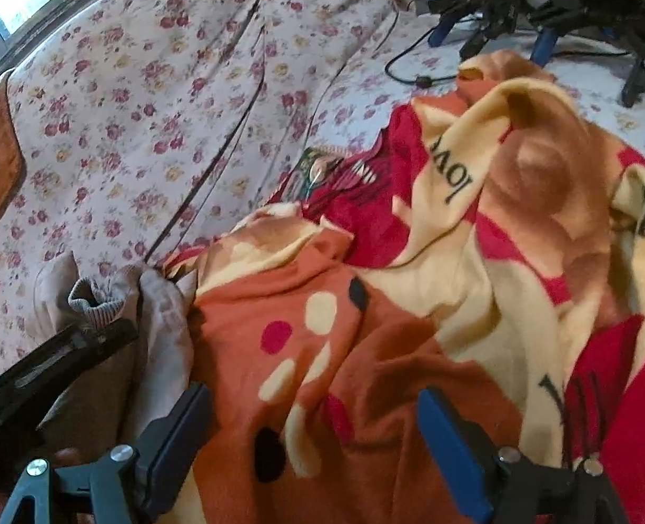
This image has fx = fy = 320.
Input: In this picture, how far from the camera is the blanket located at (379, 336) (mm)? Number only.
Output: 176
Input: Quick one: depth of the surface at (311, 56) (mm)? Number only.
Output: 437
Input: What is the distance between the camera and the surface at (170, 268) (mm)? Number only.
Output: 369
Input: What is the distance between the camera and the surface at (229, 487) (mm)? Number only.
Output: 147
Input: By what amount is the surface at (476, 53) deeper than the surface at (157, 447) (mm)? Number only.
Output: 213
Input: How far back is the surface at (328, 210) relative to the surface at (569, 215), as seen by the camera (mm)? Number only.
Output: 162
